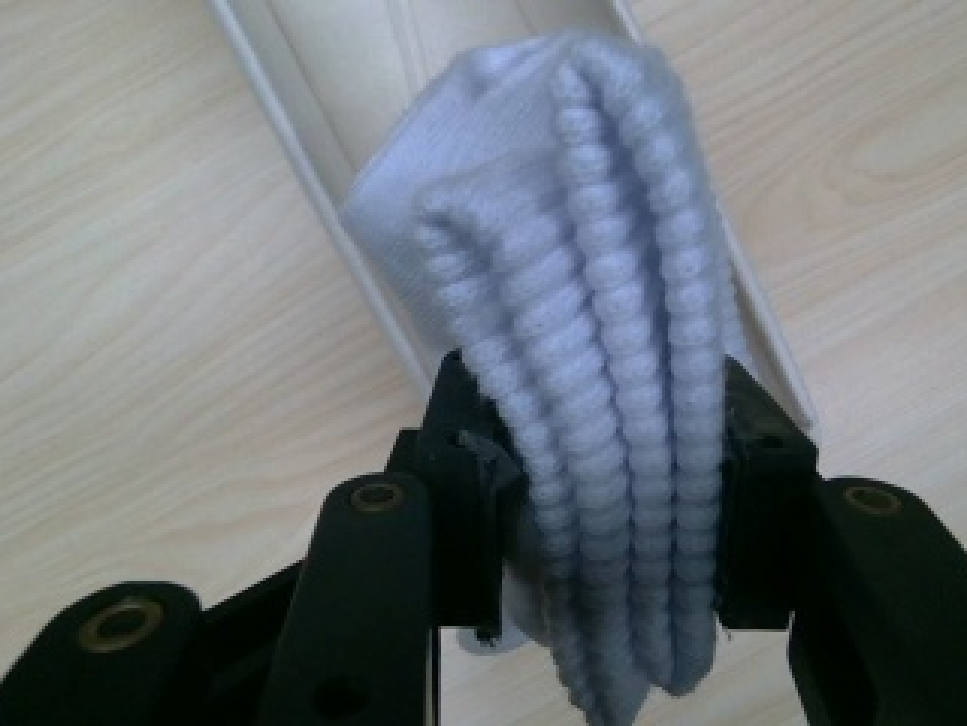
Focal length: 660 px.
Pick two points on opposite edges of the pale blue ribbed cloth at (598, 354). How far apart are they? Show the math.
Real size: about 8.9 cm
Edge pixels: (469, 54), (715, 623)
Apparent size = sqrt((715 - 469)^2 + (623 - 54)^2) = 620 px
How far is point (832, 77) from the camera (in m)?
0.294
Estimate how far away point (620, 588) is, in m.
0.087
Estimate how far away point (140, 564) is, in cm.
29.1
